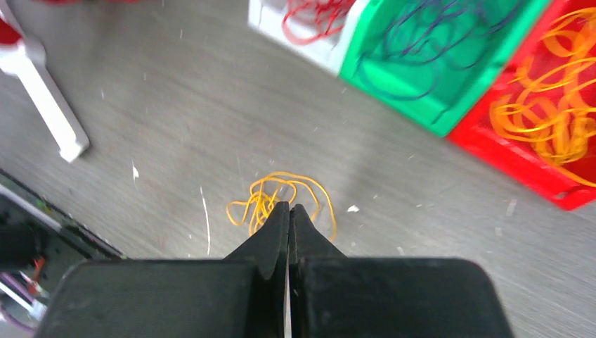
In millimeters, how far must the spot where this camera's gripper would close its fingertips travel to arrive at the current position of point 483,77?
202

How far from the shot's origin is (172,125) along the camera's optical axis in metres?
0.387

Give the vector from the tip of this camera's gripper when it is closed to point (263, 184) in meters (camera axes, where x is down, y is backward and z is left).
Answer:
(-0.005, -0.206, 0.033)

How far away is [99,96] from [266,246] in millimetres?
436

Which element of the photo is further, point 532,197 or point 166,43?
point 166,43

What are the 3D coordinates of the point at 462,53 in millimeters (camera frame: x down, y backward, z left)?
(-124, -312, -174)

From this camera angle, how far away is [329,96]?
0.344 metres

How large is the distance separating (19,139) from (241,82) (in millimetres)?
354

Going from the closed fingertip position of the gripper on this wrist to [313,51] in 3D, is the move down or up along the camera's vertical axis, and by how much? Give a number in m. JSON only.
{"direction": "up", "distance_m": 0.143}

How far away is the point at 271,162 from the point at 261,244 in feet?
0.871

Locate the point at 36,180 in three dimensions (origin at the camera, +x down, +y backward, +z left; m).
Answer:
(0.011, -0.431, 0.370)

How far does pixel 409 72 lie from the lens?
1.058ft

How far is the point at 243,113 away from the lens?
366 millimetres

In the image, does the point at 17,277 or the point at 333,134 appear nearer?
the point at 333,134

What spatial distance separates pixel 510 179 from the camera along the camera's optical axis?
0.979ft

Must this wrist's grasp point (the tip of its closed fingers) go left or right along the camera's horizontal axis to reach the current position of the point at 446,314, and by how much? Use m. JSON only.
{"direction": "right", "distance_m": 0.018}

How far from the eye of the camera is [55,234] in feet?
1.338

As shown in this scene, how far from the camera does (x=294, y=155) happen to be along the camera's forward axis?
349mm

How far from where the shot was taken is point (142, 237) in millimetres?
387

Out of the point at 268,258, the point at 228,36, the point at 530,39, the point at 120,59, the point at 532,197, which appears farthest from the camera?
the point at 120,59

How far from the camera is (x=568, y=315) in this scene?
11.09 inches

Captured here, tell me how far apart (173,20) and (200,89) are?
105mm

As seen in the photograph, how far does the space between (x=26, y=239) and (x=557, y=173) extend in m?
0.593

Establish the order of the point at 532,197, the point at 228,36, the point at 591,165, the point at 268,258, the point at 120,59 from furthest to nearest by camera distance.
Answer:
the point at 120,59 > the point at 228,36 > the point at 532,197 > the point at 591,165 > the point at 268,258

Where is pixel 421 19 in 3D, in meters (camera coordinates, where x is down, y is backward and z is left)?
(-0.164, -0.323, -0.136)

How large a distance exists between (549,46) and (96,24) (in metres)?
0.549

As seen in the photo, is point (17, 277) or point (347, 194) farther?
point (17, 277)
